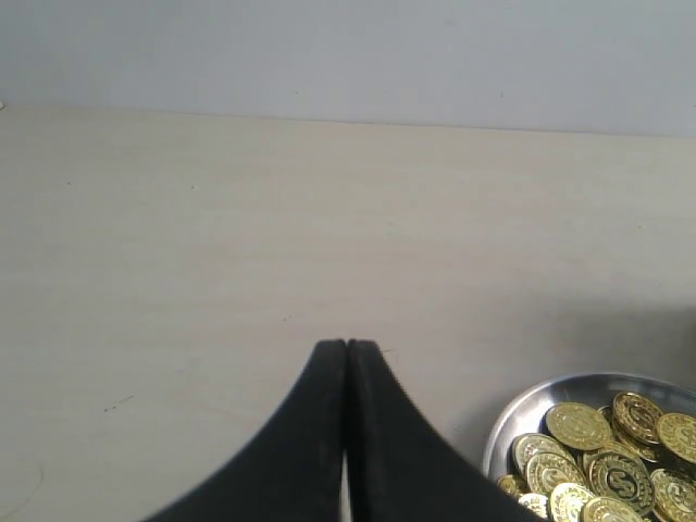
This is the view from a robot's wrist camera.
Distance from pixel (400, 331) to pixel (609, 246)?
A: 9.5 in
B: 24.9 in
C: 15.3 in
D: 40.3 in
A
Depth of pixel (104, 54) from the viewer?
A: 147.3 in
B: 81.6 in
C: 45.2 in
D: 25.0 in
D
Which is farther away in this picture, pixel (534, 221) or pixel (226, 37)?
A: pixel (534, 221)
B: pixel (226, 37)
B
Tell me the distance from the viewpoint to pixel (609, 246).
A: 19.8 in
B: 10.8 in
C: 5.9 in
A
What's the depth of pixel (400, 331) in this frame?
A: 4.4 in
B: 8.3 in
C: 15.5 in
C
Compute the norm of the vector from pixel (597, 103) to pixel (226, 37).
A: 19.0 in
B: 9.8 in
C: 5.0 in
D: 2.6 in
A
